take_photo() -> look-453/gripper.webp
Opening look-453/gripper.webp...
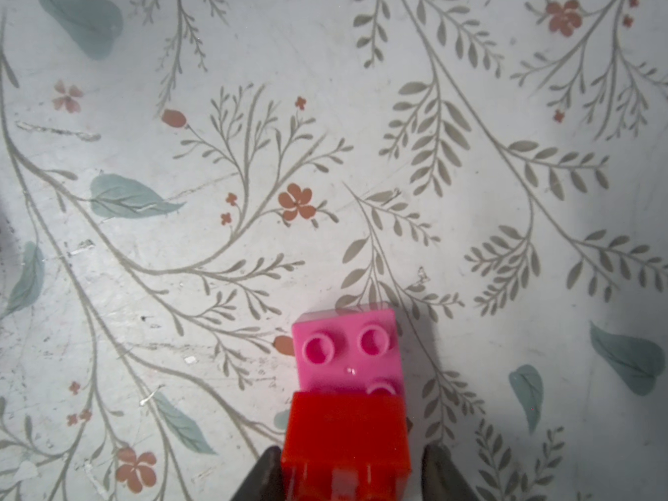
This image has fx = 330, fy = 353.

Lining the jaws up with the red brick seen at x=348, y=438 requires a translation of 0.3 cm to the left and 1.5 cm up.
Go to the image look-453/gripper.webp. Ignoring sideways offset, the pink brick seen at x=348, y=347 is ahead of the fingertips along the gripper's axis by 1.9 cm.
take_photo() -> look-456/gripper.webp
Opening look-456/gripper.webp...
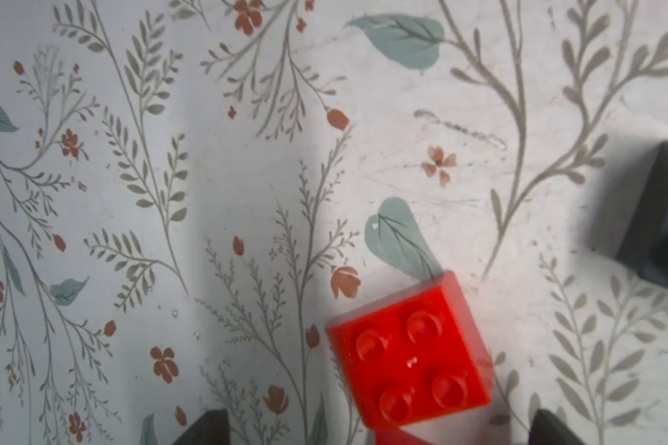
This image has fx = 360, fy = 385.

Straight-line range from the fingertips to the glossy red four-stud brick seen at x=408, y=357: 1.9 cm.
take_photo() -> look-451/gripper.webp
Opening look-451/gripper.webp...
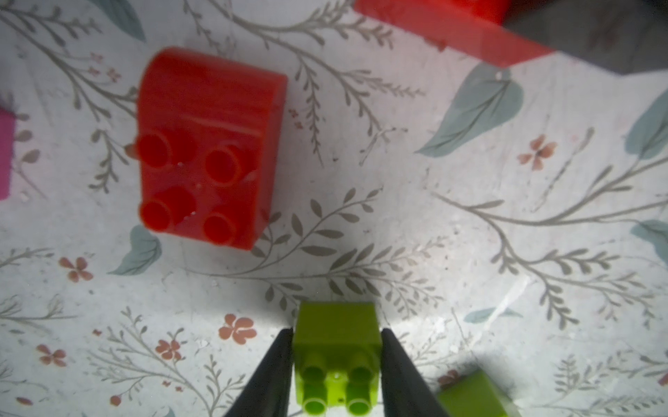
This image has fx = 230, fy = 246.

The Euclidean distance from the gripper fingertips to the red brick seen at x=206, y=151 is 8.0 cm.
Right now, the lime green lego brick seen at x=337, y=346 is 1.5 cm from the gripper tips.
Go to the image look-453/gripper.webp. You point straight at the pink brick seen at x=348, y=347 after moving 0.3 cm to the left and 2.5 cm up.
